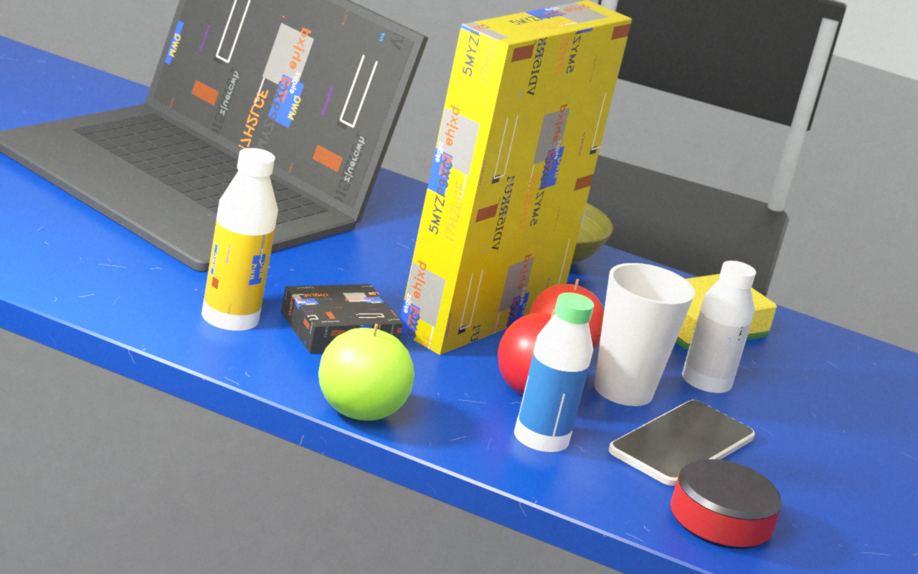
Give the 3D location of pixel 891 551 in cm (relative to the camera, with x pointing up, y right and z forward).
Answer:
(-21.5, 35.2, 155.7)

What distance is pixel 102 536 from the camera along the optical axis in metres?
2.922

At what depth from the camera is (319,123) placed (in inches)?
76.17

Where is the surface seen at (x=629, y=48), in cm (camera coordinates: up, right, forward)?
(42.5, 30.3, 340.5)

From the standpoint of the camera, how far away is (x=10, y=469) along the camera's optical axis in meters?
3.035

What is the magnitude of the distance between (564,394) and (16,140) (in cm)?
67.6

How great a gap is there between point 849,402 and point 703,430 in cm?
19.8

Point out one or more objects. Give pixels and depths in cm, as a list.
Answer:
- box (336, 313): 167.8 cm
- phone (680, 440): 163.6 cm

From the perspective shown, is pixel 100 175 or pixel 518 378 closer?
pixel 518 378

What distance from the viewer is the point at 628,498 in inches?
60.98

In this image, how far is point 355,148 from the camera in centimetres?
190.8

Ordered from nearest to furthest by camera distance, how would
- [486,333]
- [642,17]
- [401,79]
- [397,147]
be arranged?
[486,333] < [401,79] < [642,17] < [397,147]

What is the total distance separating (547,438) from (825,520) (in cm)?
23.9

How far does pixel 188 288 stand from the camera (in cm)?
172.7

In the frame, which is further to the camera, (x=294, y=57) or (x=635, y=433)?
(x=294, y=57)

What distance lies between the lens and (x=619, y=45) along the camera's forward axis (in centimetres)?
172.3

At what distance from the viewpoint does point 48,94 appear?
207.2 cm

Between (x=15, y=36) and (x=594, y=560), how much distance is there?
3.571 m
